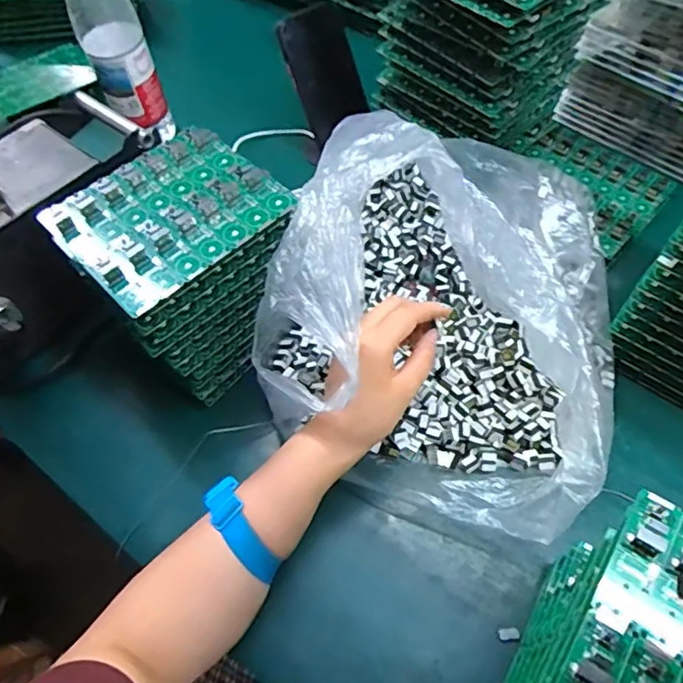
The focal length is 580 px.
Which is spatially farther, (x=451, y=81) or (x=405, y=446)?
(x=451, y=81)

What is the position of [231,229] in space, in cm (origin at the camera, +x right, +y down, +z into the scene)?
(-8.2, -8.4, 43.5)

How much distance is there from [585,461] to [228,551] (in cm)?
24.7

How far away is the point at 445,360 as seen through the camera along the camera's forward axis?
496mm

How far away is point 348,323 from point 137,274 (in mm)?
161

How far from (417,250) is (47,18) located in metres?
0.649

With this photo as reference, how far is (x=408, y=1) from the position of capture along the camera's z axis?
0.544m

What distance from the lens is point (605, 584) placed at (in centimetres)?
27.7

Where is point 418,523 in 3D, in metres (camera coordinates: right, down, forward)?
(0.061, 0.144, 0.454)

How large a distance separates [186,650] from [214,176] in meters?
0.343

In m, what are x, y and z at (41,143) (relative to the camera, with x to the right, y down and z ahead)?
(-0.260, -0.171, 0.502)

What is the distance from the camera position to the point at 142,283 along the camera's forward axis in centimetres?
41.2

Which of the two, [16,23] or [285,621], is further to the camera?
[16,23]

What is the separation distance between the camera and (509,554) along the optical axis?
0.441 metres

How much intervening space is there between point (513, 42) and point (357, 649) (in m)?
0.485

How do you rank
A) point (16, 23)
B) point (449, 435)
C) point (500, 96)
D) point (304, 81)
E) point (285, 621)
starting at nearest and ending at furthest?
1. point (285, 621)
2. point (449, 435)
3. point (500, 96)
4. point (304, 81)
5. point (16, 23)

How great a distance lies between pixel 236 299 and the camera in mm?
464

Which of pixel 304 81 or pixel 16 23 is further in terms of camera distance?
pixel 16 23

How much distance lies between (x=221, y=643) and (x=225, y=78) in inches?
37.72

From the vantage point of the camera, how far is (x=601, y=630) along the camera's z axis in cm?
26.4

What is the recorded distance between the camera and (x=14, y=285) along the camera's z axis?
1.590ft

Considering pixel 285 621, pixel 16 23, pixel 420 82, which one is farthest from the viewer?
pixel 16 23

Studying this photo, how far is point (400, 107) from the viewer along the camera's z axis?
60.6 centimetres
